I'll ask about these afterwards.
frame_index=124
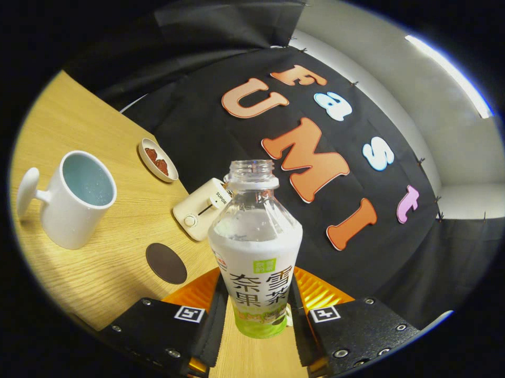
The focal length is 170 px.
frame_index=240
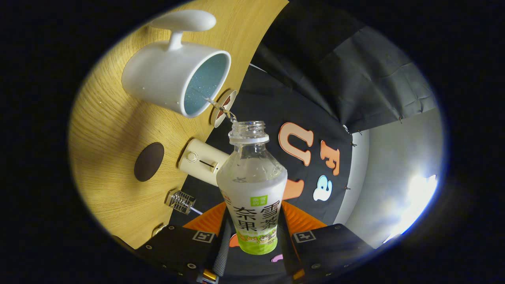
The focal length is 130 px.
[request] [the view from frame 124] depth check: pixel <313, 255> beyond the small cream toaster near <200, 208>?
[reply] yes
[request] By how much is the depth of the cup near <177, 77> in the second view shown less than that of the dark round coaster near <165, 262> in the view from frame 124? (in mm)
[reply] 191 millimeters
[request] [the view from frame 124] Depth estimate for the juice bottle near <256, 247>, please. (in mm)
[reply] about 80 millimeters
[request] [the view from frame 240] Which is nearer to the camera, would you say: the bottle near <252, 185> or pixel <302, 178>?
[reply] the bottle near <252, 185>
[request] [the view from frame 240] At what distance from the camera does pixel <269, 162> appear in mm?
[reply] about 95 millimeters
